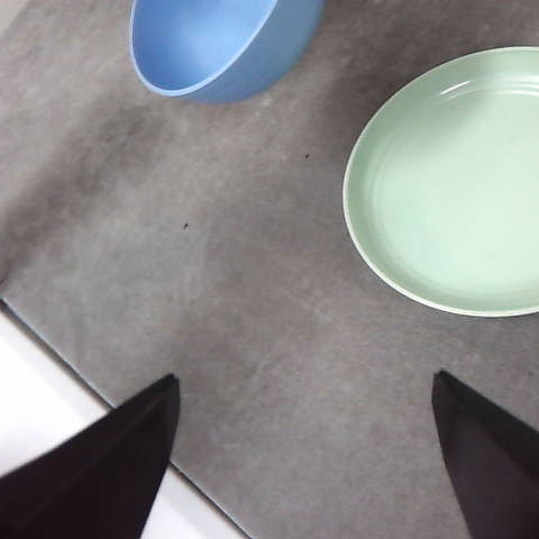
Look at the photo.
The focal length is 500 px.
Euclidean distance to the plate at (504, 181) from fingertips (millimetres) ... 276
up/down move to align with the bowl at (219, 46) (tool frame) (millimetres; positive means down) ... -88
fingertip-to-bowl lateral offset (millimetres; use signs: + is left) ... 62
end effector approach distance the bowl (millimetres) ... 294
